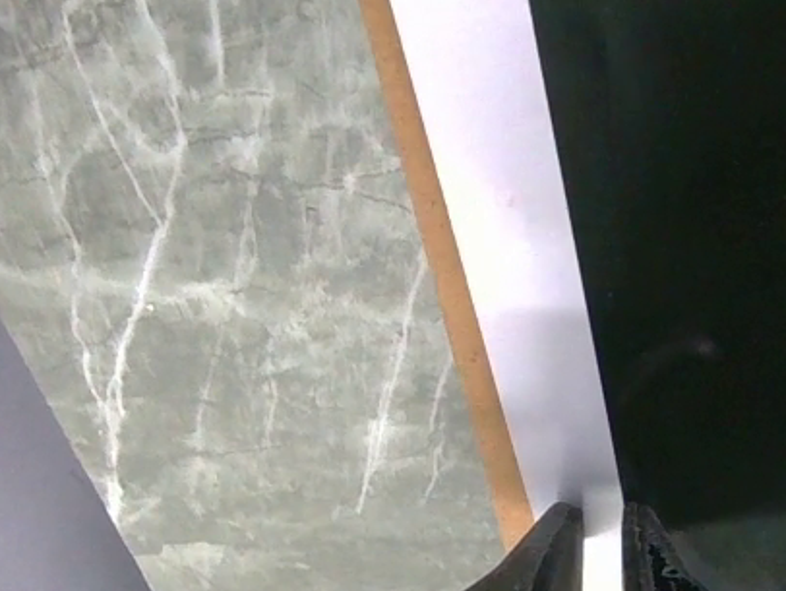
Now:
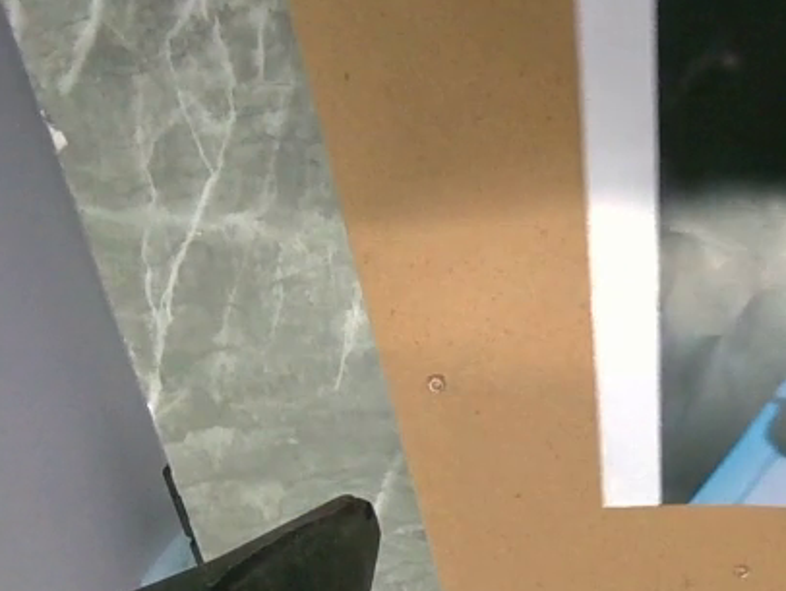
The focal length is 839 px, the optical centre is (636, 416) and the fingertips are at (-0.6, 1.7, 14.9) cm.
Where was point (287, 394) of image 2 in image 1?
[291, 512]
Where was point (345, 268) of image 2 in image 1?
[365, 364]
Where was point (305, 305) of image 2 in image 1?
[310, 409]
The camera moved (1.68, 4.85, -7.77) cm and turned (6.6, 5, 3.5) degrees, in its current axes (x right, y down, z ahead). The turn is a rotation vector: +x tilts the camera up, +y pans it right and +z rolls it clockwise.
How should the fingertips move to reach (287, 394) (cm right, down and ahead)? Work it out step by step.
Match in image 1: (291, 512)
Lens distortion: small
With the camera's turn undone = (291, 512) rotated by (-6.6, -5, -3.5) degrees = (203, 643)
Disparity in y = 643 - 394 = 249 px
Pixels from centre = 643 - 416 = 227 px
Depth = (focal length * move down - pixels from centre * move ahead) / disparity = (839 * 4.85 - 227 * (-7.77)) / 249 = (4069.15 - (-1763.79)) / 249 = 5832.94 / 249 = 23.4 cm
Right of the camera = (x - centre x) * depth / focal length = (287 - 636) * 23.4 / 839 = -9.7 cm
Down from the camera = (y - centre y) * depth / focal length = (394 - 416) * 23.4 / 839 = -0.6 cm
From the fingertips = (right, down, depth) - fingertips = (-9.7, -0.6, 23.4) - (-0.6, 1.7, 14.9) = (-9.1, -2.3, 8.5) cm
If I closed now, would that point be between the fingertips? no
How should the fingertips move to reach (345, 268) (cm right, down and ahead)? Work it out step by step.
Match in image 1: (365, 364)
Lens distortion: small
With the camera's turn undone = (365, 364) rotated by (-6.6, -5, -3.5) degrees = (282, 480)
Disparity in y = 480 - 268 = 212 px
Pixels from centre = 480 - 416 = 64 px
Depth = (focal length * move down - pixels from centre * move ahead) / disparity = (839 * 4.85 - 64 * (-7.77)) / 212 = (4069.15 - (-497.28)) / 212 = 4566.43 / 212 = 21.5 cm
Right of the camera = (x - centre x) * depth / focal length = (345 - 636) * 21.5 / 839 = -7.5 cm
Down from the camera = (y - centre y) * depth / focal length = (268 - 416) * 21.5 / 839 = -3.8 cm
From the fingertips = (right, down, depth) - fingertips = (-7.5, -3.8, 21.5) - (-0.6, 1.7, 14.9) = (-6.9, -5.5, 6.6) cm
If I closed now, would that point be between the fingertips? no
